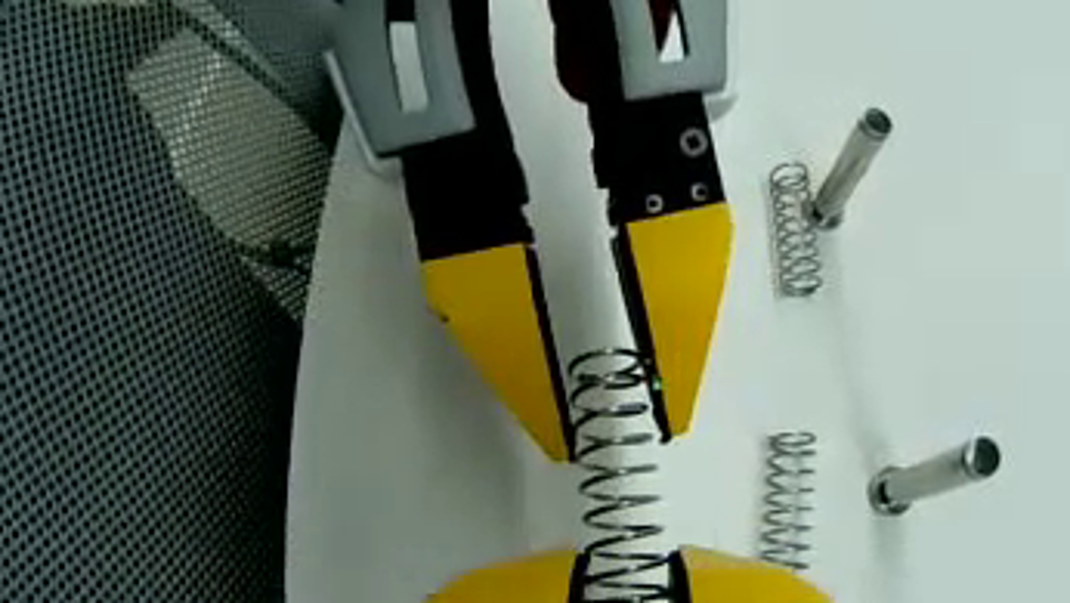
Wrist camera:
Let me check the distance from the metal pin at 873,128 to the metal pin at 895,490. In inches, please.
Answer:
4.6 inches
